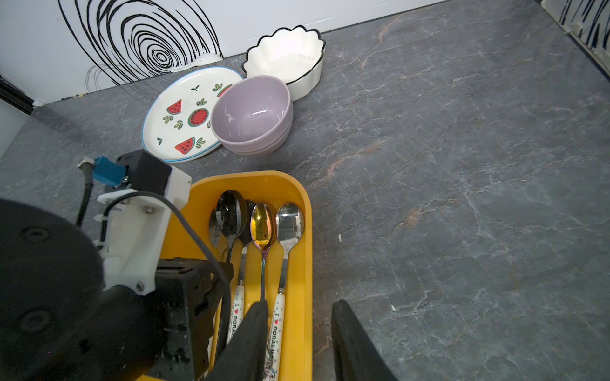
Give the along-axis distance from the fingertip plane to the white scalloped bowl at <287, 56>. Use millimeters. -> It's 397 mm.
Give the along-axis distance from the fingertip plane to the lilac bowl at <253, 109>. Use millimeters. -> It's 281 mm.
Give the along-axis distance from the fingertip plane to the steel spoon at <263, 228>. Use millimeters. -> It's 146 mm.
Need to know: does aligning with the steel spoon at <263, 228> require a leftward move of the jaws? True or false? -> true
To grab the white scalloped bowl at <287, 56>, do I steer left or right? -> I'm going with left.
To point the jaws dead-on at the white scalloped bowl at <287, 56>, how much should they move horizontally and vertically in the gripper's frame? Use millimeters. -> Go 26 mm to the left and 119 mm up.
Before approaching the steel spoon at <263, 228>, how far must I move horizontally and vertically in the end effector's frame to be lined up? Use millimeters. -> The in-plane displacement from the gripper axis to the steel spoon at <263, 228> amounts to 44 mm to the left and 64 mm down.
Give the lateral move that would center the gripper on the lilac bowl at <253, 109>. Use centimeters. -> Should be 7.3 cm to the left.
